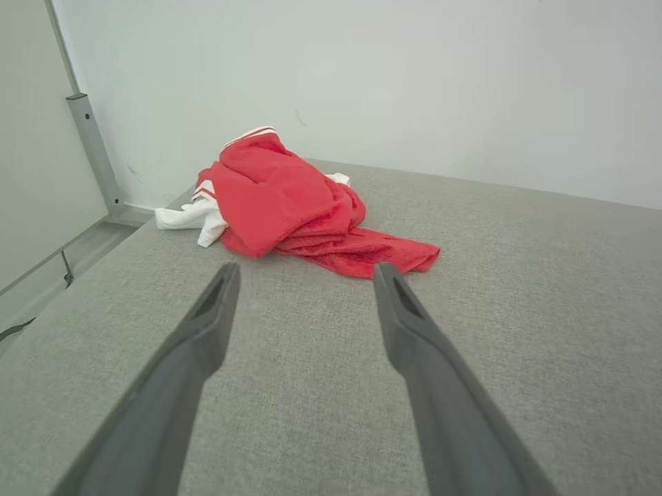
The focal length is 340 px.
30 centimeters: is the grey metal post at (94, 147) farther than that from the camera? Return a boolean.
true
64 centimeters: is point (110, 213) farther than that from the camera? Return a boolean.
true
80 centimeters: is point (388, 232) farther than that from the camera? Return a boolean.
false
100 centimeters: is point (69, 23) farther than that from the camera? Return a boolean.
false
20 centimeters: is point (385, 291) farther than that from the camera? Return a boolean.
false
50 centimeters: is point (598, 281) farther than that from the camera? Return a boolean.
false
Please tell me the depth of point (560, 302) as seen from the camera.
28.5 centimeters
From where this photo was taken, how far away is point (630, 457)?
20.5 centimeters
